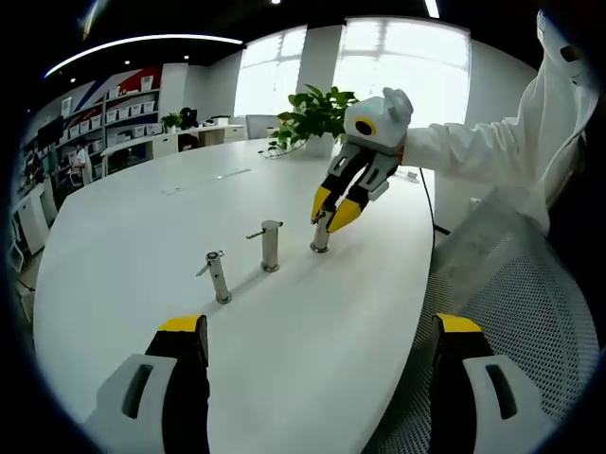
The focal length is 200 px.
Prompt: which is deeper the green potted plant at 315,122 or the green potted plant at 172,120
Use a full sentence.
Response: Out of the green potted plant at 315,122 and the green potted plant at 172,120, the one further from the camera is the green potted plant at 172,120.

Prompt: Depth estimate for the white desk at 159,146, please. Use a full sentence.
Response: The white desk at 159,146 is at a depth of 186.3 cm.

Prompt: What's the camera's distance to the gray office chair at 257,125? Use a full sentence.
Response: The image puts the gray office chair at 257,125 at a depth of 152.9 cm.

